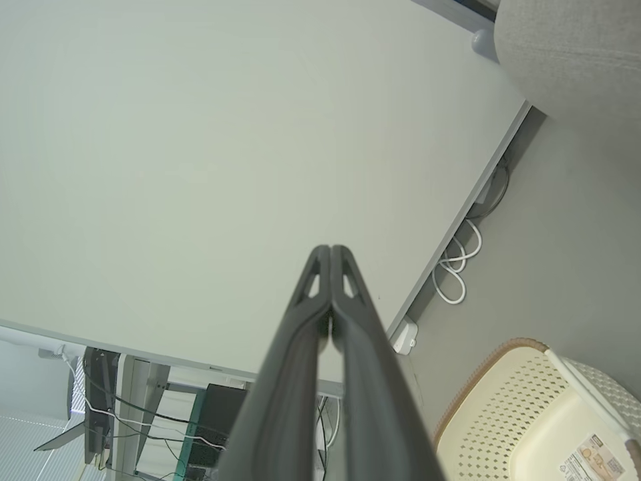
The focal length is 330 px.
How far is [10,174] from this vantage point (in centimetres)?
61.7

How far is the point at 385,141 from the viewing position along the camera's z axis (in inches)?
25.10

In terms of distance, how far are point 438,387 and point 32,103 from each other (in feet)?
3.242

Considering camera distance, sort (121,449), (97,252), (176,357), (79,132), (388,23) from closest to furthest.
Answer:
(388,23), (79,132), (97,252), (176,357), (121,449)

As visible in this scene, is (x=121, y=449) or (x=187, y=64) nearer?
(x=187, y=64)

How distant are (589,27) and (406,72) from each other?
406mm

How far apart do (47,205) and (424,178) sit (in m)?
0.768

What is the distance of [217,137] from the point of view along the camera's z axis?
0.615 meters

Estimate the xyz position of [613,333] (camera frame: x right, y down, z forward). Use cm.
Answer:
(41.3, 13.1, 42.8)

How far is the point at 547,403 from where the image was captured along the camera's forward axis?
46.6 centimetres

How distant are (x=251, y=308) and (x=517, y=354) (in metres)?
0.585

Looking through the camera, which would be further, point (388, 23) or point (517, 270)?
point (517, 270)

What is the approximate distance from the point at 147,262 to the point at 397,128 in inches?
23.79

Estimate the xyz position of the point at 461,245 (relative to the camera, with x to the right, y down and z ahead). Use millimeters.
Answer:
(354, 13, 805)

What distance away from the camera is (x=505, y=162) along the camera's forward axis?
2.413 feet

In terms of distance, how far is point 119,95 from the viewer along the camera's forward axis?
22.39 inches

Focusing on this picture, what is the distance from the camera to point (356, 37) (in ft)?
1.796

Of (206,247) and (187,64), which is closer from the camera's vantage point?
(187,64)

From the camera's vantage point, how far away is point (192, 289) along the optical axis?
0.774 m

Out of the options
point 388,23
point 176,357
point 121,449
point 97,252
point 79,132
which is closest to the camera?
point 388,23

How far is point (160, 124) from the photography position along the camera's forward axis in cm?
59.6

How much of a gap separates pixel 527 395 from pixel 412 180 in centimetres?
43.2

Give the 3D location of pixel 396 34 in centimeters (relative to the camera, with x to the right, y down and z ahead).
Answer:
(13.0, -35.6, 54.9)
